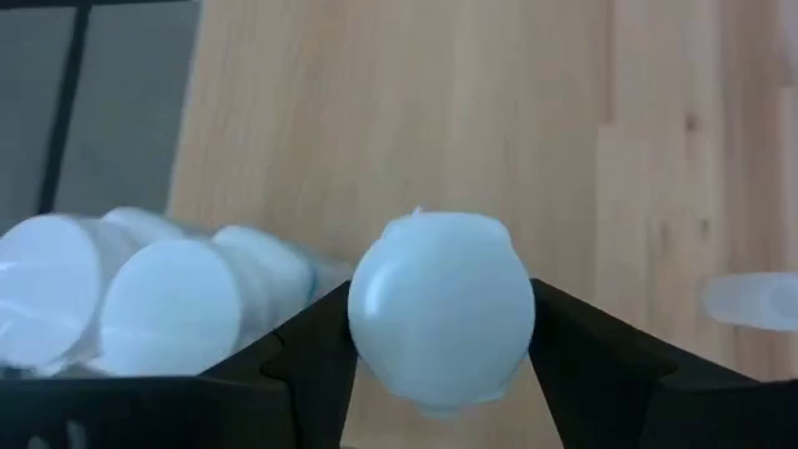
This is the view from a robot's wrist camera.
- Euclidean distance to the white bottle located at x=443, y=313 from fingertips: 2.8 cm.
